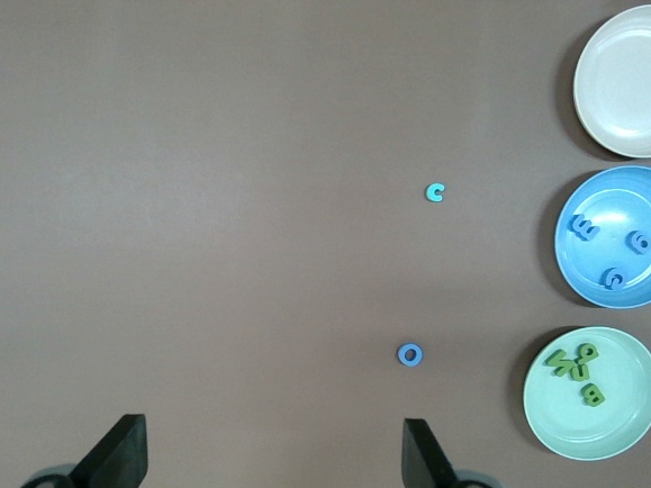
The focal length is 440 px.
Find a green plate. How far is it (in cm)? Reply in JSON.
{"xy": [577, 427], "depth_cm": 64.4}
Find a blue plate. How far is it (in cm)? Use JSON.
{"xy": [607, 225], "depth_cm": 61.4}
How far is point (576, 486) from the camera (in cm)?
65.9
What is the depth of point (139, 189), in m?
0.611
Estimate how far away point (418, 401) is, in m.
0.645
